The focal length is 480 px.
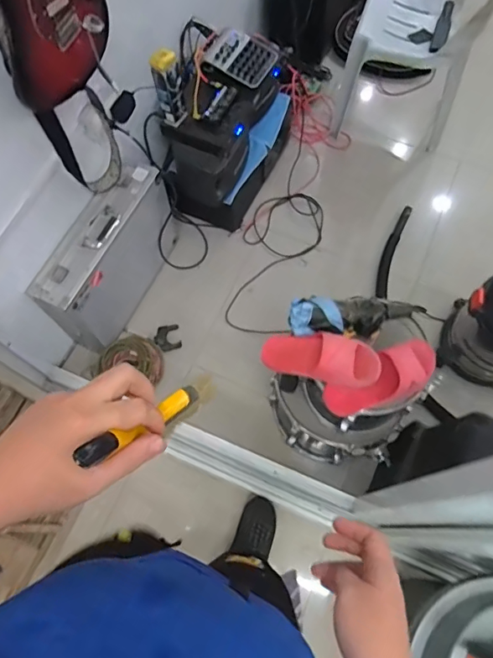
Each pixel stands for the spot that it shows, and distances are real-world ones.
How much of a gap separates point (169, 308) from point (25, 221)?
627 millimetres

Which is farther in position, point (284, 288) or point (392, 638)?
point (284, 288)

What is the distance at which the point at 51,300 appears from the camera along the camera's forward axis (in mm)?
1323

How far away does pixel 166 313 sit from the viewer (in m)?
1.736

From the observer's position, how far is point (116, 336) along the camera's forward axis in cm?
167.4

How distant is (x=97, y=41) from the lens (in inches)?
43.74

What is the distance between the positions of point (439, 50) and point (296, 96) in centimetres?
54.5

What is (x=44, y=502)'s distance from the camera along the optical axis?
1.250 feet

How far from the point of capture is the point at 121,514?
1396 mm

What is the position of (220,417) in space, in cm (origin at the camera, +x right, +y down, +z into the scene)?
(-9.7, 33.5, 183.3)

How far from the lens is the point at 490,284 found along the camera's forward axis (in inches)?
53.71

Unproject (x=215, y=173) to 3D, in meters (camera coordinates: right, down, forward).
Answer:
(-0.097, -0.491, 1.528)

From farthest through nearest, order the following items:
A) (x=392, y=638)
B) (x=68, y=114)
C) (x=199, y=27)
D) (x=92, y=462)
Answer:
(x=199, y=27), (x=68, y=114), (x=392, y=638), (x=92, y=462)

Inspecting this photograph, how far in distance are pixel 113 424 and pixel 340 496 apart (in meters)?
1.139

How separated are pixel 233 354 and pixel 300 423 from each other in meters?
0.559

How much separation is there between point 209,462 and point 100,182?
0.880 m

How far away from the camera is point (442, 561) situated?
1151 millimetres

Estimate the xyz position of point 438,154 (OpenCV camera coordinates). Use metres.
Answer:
(0.783, -0.708, 1.972)

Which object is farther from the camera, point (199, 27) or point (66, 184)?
point (199, 27)

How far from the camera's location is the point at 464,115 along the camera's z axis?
1996 millimetres

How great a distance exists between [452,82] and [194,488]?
1.666 meters

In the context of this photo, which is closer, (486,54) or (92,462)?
(92,462)

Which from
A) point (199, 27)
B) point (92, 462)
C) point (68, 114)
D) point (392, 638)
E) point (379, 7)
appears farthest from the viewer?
point (379, 7)
